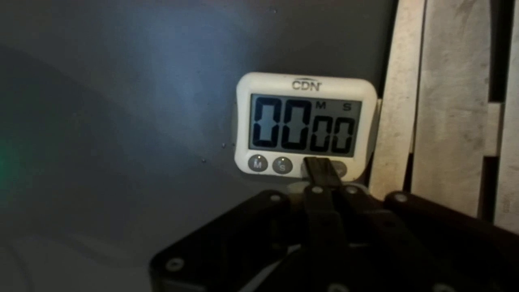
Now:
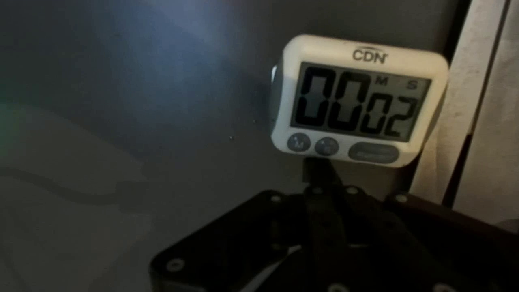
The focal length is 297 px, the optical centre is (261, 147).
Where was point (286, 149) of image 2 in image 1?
[248, 169]
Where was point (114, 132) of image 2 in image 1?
[102, 162]
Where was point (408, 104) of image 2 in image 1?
[347, 124]
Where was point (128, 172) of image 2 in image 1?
[114, 199]
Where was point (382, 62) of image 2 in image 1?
[317, 90]
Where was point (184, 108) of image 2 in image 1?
[162, 139]
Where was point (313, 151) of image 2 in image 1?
[271, 170]
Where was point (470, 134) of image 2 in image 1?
[412, 153]
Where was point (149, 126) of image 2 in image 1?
[133, 155]
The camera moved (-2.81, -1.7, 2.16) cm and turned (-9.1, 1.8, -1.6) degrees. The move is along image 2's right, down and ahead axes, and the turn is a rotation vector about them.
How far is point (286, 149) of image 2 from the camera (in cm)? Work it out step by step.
In image 1: (248, 169)
Lens distortion: small
Corrected for the turn = (248, 169) rotated by (9.1, -1.8, 1.6) degrees = (239, 121)
Shift in x = 239 - 286 = -47 px
Pixels from centre = 239 - 261 = -22 px
Depth = (focal length · move right - pixels from centre · move ahead) / shift = (297 · (-2.81) - (-22) · 2.16) / (-47) = (-834.57 - (-47.52)) / (-47) = -787.05 / (-47) = 16.7 cm
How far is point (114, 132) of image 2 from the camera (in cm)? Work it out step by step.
In image 1: (102, 162)
Lens distortion: small
Corrected for the turn = (102, 162) rotated by (9.1, -1.8, 1.6) degrees = (89, 110)
Shift in x = 89 - 114 = -25 px
Pixels from centre = 89 - 261 = -172 px
Depth = (focal length · move right - pixels from centre · move ahead) / shift = (297 · (-2.81) - (-172) · 2.16) / (-25) = (-834.57 - (-371.52)) / (-25) = -463.05 / (-25) = 18.5 cm
